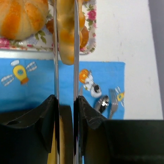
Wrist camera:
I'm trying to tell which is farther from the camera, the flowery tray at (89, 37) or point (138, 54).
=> Probably point (138, 54).
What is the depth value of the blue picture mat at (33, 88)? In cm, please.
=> Maybe 26.0 centimetres.
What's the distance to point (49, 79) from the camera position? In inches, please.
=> Looks like 11.0 inches.
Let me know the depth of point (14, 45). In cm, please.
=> 23.0 centimetres, roughly.
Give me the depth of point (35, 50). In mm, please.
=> 258 millimetres or so.
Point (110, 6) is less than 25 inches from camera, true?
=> Yes
